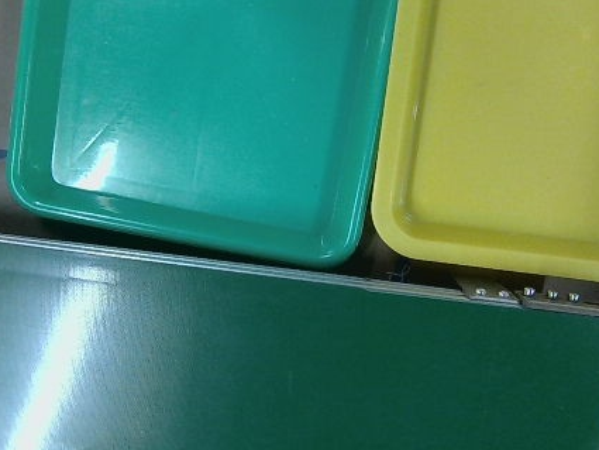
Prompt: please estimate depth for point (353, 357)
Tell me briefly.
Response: Depth: 42.4 cm.

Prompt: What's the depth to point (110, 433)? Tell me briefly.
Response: Maybe 44.5 cm.

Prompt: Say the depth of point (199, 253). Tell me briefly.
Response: About 48.6 cm from the camera.

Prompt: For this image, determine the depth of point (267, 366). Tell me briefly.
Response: Approximately 43.0 cm.

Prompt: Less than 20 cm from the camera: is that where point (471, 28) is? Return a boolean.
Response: false

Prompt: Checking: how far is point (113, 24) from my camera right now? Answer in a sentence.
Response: It's about 47.7 cm away.

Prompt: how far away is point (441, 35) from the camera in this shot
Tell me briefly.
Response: 45.9 cm, roughly.

